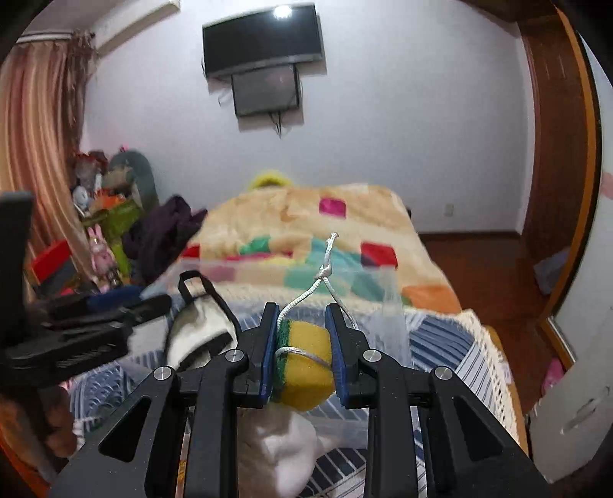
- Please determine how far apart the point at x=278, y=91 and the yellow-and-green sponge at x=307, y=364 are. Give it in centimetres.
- 145.1 cm.
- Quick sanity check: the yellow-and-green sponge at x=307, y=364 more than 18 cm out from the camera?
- No.
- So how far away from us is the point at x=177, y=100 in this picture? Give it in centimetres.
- 121.5 cm.
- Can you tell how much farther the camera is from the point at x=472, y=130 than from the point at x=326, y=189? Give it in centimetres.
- 35.0 cm.
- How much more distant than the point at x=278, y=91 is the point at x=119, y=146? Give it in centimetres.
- 21.9 cm.
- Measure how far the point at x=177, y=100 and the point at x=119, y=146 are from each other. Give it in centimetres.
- 66.1 cm.
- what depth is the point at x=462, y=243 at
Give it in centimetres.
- 154.1 cm.
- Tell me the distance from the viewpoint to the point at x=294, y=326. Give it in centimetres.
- 10.5 cm.
